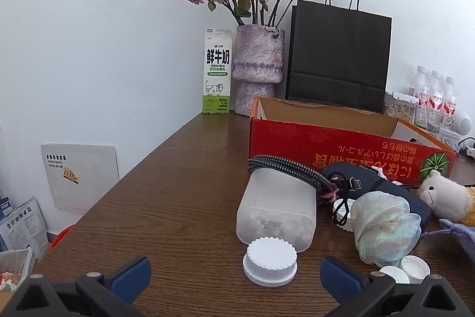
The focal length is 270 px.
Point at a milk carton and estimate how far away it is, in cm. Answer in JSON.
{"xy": [217, 72], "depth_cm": 61.9}
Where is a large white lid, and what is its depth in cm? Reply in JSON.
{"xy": [270, 266], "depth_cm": 17.3}
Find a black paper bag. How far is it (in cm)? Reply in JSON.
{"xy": [339, 47], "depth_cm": 53.9}
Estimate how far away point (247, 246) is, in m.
0.215
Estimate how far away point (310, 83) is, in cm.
58.8
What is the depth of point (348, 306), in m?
0.073
